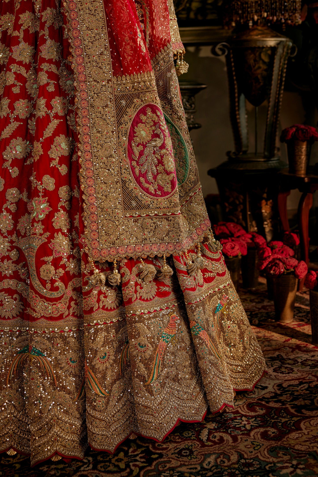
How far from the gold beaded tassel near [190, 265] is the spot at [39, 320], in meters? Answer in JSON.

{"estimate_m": 0.322}

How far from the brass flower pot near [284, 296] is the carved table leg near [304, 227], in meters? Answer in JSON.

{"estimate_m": 0.347}

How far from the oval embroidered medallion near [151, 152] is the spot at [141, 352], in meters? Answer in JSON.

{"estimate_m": 0.397}

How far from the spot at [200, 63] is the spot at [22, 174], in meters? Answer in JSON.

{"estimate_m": 1.507}

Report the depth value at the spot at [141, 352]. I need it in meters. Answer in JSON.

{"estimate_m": 1.402}

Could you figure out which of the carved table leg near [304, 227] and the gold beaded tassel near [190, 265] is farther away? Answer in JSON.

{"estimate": "carved table leg"}

